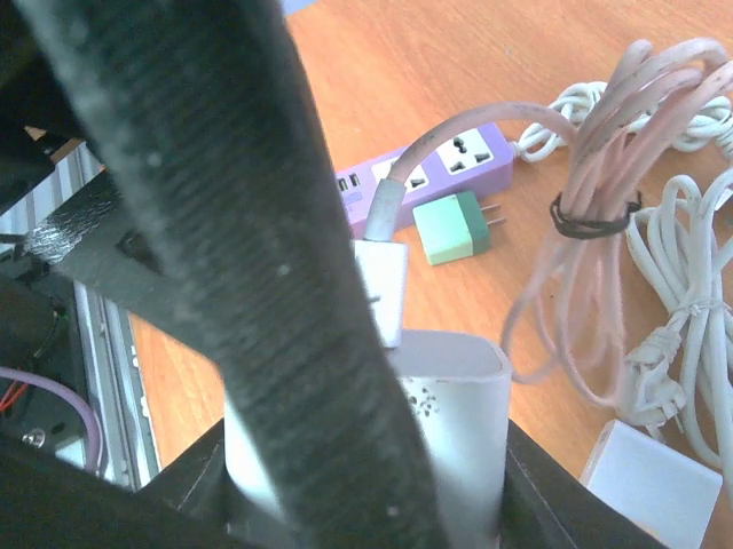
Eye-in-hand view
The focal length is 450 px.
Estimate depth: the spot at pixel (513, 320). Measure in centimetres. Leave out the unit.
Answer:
28.7
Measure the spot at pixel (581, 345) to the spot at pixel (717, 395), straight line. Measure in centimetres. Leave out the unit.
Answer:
6.9
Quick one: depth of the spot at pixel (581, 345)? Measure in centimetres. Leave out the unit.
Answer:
27.6
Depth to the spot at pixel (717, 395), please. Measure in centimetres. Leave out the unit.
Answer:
22.9
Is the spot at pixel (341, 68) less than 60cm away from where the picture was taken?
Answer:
Yes.
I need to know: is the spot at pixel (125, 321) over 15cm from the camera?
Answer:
Yes.
